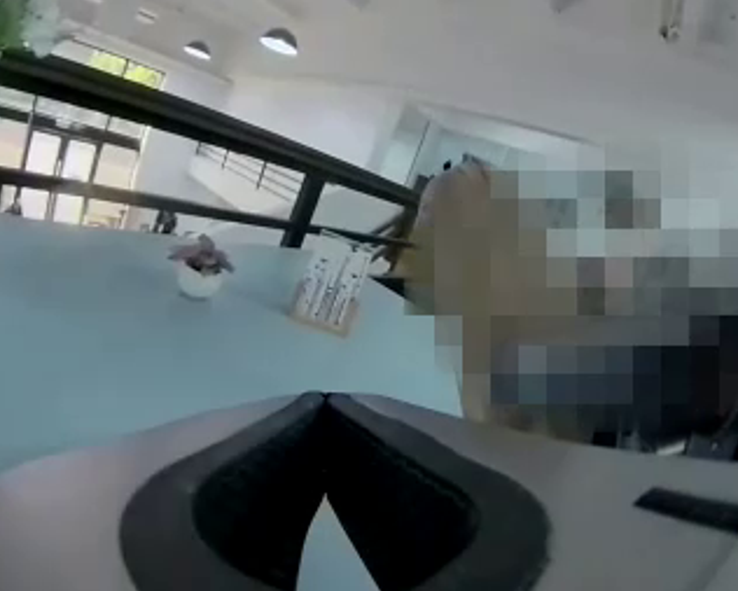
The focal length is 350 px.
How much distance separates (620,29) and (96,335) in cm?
441.3

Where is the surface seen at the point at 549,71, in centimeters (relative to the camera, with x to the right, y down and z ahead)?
(194.0, -218.7, 297.2)

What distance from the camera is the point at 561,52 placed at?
9.407 ft

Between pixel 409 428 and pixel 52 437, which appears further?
pixel 52 437

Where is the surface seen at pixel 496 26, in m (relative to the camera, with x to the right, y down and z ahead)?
(1.549, -2.935, 3.169)

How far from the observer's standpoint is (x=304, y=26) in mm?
4461

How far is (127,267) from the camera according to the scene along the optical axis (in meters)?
0.442

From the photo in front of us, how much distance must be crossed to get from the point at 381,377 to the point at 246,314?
0.699 feet

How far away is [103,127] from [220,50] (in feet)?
8.393

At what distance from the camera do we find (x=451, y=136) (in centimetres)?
501.1

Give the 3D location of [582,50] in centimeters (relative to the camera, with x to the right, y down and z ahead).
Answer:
(225.6, -232.4, 275.4)

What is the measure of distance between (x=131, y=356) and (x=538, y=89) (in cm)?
401.9

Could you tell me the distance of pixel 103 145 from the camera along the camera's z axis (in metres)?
4.340

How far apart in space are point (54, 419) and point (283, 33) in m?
4.639

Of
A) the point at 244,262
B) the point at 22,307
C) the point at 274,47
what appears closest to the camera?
the point at 22,307

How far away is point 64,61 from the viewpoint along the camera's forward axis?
0.388 m

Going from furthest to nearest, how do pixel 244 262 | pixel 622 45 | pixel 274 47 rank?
pixel 274 47 → pixel 622 45 → pixel 244 262

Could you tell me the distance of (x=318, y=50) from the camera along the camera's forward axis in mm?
4529

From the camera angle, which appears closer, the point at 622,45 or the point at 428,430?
the point at 428,430

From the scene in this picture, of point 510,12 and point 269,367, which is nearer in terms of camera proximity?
point 269,367

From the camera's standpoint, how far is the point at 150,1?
11.945 feet

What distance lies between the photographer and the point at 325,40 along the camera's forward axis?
14.573 ft

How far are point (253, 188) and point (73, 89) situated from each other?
15.601 ft
